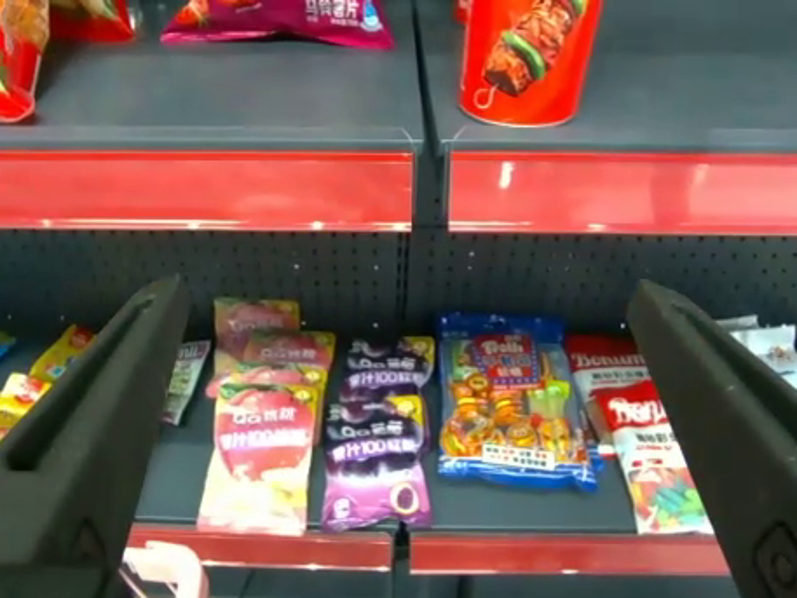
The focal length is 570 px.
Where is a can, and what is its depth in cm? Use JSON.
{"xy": [531, 35], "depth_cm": 26.9}
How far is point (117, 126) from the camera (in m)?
0.300
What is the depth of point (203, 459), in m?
0.625
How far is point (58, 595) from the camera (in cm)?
6.1
